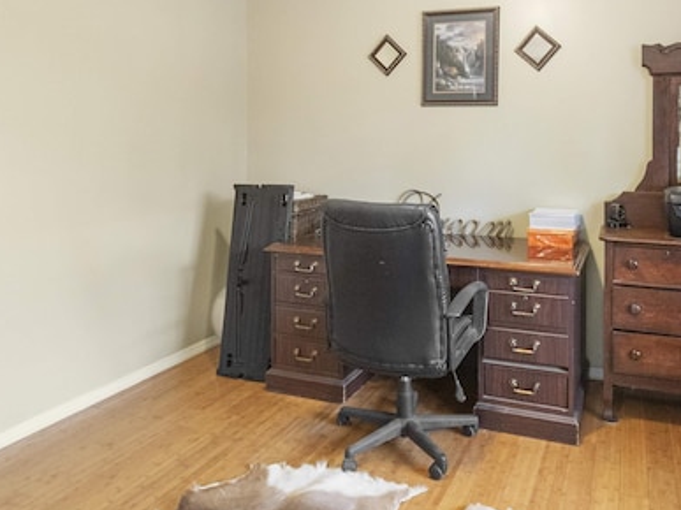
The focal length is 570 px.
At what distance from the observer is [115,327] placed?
325 cm

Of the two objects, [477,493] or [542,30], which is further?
[542,30]

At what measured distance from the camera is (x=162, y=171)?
346 centimetres

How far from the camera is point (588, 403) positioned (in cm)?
279

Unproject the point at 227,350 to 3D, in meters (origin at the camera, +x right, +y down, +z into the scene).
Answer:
(-0.62, 0.55, 3.43)

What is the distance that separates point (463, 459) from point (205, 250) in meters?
2.18

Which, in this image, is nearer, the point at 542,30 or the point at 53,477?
the point at 53,477

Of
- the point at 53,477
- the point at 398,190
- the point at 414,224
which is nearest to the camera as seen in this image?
the point at 414,224

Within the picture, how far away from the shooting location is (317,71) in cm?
374

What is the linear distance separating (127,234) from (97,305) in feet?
1.31

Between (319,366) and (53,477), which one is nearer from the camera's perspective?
(53,477)

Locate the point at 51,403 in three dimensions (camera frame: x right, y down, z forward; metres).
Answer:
(-1.33, 0.70, 2.95)

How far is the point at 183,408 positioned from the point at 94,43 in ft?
6.09

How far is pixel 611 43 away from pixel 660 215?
959 millimetres

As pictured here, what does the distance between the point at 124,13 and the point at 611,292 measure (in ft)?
9.29

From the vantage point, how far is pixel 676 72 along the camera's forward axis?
2.69 meters

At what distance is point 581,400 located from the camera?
2.67 metres

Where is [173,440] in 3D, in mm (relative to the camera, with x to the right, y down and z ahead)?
(-713, 813, 2666)

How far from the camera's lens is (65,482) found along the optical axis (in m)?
2.38

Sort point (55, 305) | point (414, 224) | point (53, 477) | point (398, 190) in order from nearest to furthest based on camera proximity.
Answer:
1. point (414, 224)
2. point (53, 477)
3. point (55, 305)
4. point (398, 190)

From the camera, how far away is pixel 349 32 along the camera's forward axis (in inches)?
142

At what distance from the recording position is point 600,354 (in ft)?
9.95

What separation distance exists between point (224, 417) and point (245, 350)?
1.87ft
